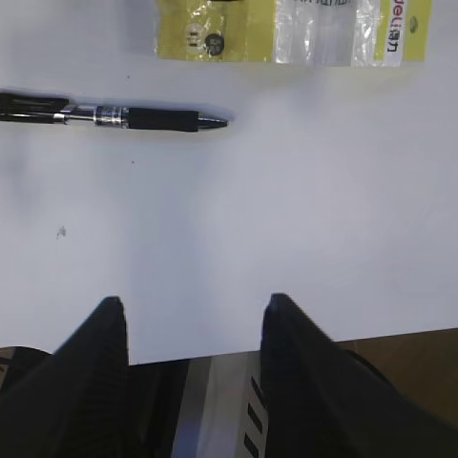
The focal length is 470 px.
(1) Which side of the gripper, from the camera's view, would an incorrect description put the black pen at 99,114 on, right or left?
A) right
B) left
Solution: A) right
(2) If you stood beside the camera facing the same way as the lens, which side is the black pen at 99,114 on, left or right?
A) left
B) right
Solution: A) left
